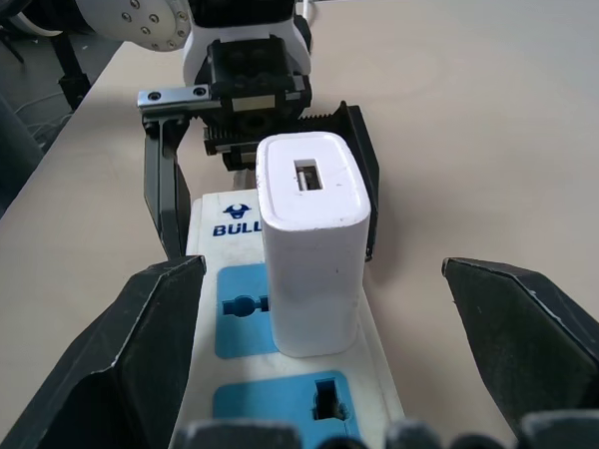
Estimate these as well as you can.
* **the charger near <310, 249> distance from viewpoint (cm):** 9
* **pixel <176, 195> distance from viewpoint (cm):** 15
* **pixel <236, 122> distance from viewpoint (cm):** 18
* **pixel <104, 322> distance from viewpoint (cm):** 6
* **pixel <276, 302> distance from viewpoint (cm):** 9
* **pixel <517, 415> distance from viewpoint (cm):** 8
